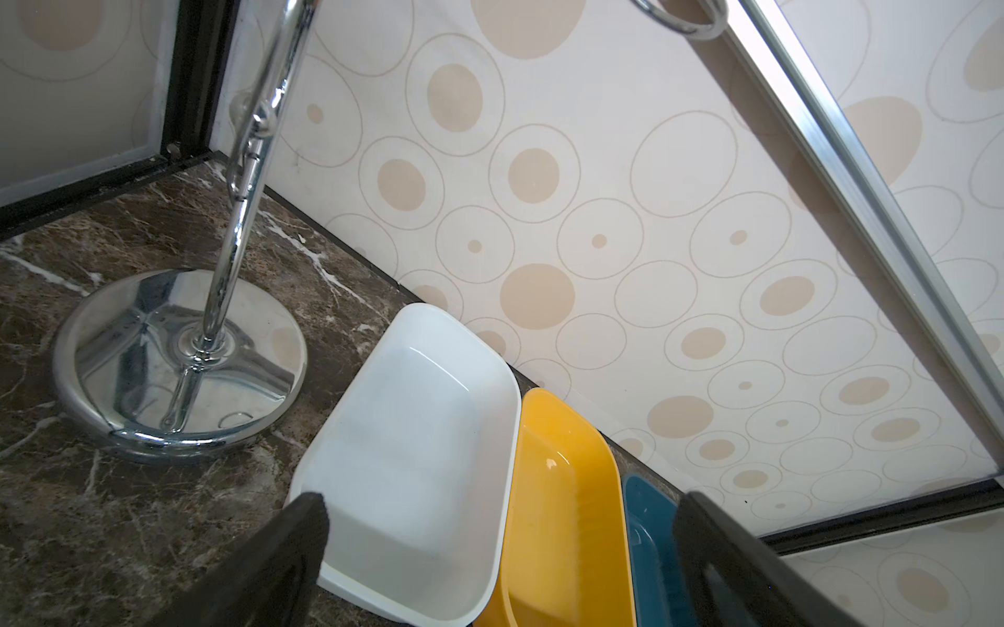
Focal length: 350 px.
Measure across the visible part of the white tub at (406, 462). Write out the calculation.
Real span: about 16.2 cm
Edges: (326, 421), (506, 511)
Apparent span = sqrt((506 - 326)^2 + (511 - 421)^2) = 201 px
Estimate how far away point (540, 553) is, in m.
0.375
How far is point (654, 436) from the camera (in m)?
0.635
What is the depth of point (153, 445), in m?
0.219
